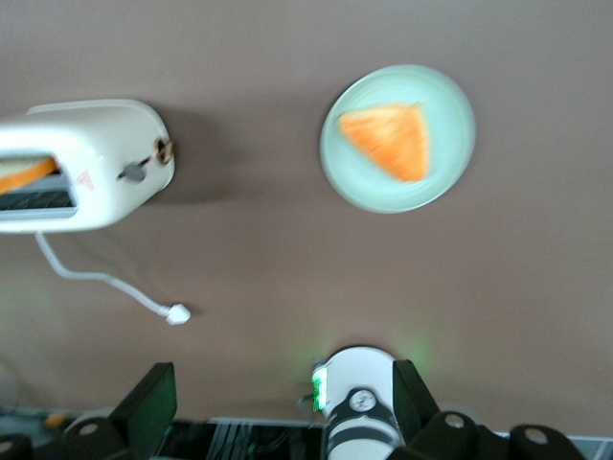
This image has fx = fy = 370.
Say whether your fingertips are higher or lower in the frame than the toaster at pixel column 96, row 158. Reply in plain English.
In the frame, the fingertips appear lower than the toaster at pixel column 96, row 158.
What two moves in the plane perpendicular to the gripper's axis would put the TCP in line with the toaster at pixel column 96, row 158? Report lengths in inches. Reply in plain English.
To center the toaster at pixel column 96, row 158 on the tool axis, the gripper moves 9.0 inches to the left and 3.9 inches up.
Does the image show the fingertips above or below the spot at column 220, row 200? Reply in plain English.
In the image, the fingertips are below the spot at column 220, row 200.
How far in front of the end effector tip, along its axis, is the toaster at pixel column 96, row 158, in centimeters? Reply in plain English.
Along the tool axis, the toaster at pixel column 96, row 158 sits beyond the tool tip by 26.5 centimeters.
